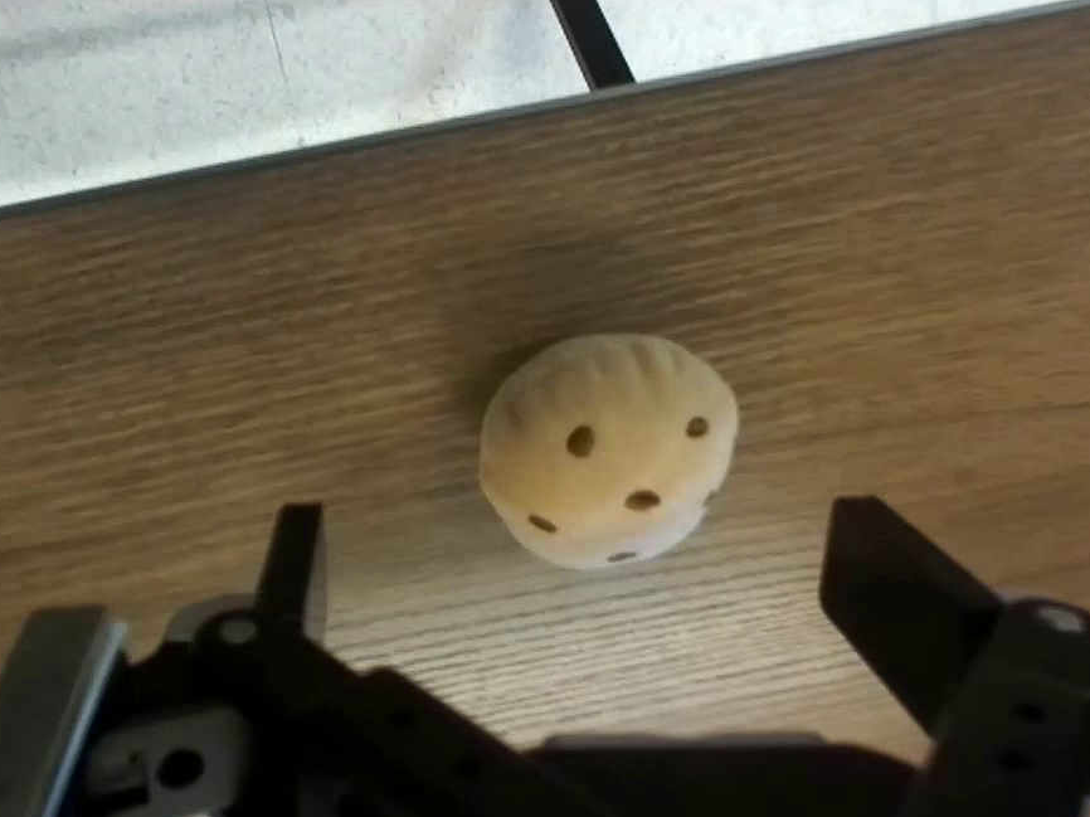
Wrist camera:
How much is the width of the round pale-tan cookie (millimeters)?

49 millimetres

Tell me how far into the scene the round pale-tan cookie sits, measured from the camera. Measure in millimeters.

170 millimetres

